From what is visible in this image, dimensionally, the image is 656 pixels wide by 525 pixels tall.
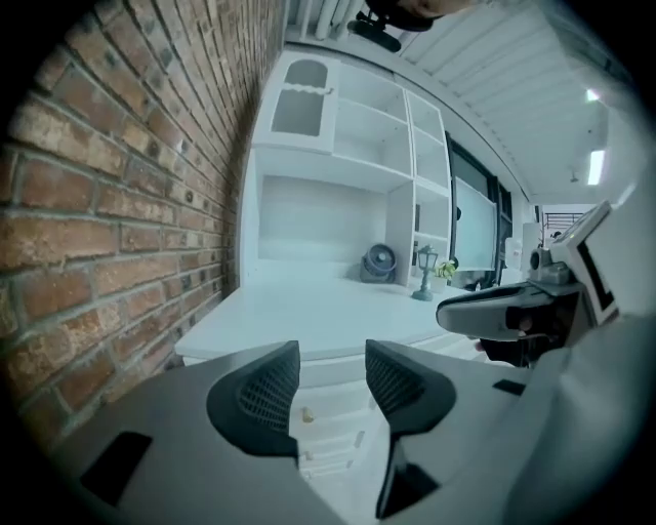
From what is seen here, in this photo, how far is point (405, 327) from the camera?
296mm

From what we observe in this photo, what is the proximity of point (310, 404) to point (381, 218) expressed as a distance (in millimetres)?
980

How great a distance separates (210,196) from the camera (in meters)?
0.446

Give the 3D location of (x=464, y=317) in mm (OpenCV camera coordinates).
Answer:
(122, 48, 110)

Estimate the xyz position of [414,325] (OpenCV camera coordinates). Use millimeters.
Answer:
(186, 134, 304)

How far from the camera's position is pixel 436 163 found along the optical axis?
2.421ft

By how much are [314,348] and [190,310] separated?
0.410 m

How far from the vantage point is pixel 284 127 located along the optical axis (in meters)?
0.464

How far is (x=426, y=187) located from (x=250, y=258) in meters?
0.882

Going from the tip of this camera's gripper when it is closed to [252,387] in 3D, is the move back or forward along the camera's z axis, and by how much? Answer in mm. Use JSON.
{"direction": "back", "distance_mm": 58}

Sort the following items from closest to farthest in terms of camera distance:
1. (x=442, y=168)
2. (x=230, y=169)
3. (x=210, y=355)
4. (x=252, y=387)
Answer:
1. (x=252, y=387)
2. (x=210, y=355)
3. (x=230, y=169)
4. (x=442, y=168)

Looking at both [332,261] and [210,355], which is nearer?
[210,355]

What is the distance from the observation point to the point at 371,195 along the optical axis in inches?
35.94

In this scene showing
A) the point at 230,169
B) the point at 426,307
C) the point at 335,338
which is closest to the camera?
the point at 335,338

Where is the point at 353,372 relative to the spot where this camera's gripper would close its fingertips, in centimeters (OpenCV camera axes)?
(3.0, 12.2, 11.1)

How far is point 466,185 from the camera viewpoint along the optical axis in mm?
1702

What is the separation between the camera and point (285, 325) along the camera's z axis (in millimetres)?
282

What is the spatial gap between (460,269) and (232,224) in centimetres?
254.3

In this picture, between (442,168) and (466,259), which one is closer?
(442,168)

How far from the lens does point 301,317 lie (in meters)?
0.325

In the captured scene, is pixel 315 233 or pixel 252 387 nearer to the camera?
pixel 252 387

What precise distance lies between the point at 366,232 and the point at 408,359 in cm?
91.9

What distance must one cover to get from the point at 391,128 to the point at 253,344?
1.046 metres

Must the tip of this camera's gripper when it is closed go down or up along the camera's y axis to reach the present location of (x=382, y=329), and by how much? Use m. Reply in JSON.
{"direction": "down", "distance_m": 0.077}

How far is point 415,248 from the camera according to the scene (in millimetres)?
895

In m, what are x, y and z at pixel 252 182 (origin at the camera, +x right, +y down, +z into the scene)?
(-0.292, -0.313, 0.513)

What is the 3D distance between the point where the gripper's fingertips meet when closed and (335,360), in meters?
0.134
